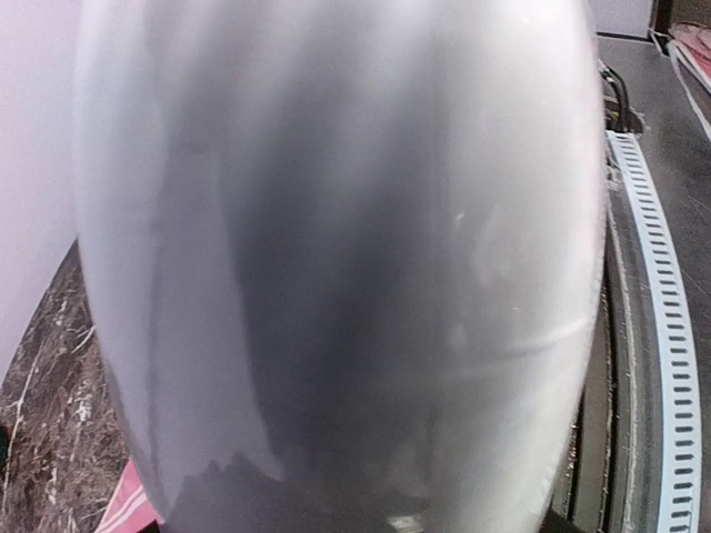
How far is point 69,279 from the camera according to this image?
48.5 centimetres

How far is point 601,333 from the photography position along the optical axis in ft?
0.845

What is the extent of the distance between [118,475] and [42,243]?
0.440 metres

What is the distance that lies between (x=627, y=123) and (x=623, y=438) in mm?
384

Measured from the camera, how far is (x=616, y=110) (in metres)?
0.390

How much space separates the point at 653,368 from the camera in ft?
0.735

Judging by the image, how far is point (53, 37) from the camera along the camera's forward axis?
44.9 cm

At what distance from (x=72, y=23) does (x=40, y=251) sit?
42.6 cm

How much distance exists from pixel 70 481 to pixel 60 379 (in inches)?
5.46

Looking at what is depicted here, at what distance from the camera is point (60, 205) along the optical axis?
0.535 metres

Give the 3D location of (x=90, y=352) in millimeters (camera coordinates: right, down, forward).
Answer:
(-314, 104, 388)

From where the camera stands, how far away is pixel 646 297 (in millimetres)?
257

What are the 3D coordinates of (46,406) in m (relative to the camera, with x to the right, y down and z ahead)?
(-0.382, 0.177, 0.358)

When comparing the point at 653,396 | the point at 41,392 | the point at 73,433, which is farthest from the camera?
the point at 41,392

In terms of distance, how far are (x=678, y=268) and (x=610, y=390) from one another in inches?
5.64

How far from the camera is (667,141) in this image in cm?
33.9

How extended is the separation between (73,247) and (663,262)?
799 millimetres

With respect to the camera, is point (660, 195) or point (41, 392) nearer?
point (660, 195)

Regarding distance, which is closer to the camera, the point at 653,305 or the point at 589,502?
the point at 589,502

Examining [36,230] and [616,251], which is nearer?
[616,251]

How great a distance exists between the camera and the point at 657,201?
0.990ft

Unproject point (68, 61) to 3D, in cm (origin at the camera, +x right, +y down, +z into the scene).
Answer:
(-50.6, -37.6, 49.3)

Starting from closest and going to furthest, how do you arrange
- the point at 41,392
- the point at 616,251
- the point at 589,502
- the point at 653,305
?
1. the point at 589,502
2. the point at 653,305
3. the point at 616,251
4. the point at 41,392
